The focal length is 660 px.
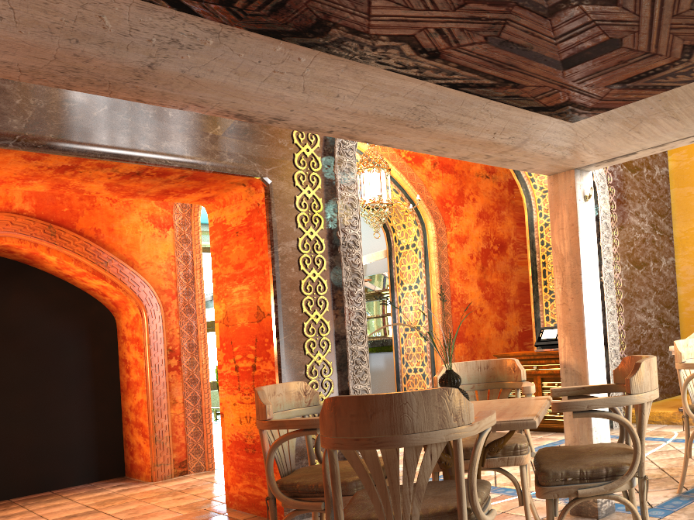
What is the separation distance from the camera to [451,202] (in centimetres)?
1104

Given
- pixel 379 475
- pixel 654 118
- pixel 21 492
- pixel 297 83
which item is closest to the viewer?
pixel 379 475

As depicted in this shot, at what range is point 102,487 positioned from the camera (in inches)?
316

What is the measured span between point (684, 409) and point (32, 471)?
22.9 ft

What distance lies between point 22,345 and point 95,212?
65.7 inches

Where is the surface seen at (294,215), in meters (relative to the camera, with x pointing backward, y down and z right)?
(-5.70, -0.35, -0.41)

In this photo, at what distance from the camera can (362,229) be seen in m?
13.3

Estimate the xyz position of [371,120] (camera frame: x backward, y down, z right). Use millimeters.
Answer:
(-3409, -685, 117)

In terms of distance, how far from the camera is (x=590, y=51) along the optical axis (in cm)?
280

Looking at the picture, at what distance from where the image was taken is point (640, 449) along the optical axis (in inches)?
115

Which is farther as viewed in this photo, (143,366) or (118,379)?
(118,379)

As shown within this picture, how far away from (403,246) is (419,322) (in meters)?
1.32

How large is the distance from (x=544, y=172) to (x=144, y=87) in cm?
263

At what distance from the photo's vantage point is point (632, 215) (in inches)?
336

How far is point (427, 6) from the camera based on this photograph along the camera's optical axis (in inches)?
97.0

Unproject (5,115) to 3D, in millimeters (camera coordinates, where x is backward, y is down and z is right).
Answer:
(-4736, -841, -1993)

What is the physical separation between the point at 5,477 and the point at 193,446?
1817 millimetres

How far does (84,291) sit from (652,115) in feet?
23.2

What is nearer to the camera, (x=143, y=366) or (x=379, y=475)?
(x=379, y=475)

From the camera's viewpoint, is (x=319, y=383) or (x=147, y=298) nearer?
(x=319, y=383)

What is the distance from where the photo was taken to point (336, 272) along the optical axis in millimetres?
5838

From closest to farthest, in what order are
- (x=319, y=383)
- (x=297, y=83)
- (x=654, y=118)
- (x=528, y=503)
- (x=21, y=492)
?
(x=297, y=83) < (x=654, y=118) < (x=528, y=503) < (x=319, y=383) < (x=21, y=492)

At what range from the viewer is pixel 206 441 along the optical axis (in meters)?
8.31
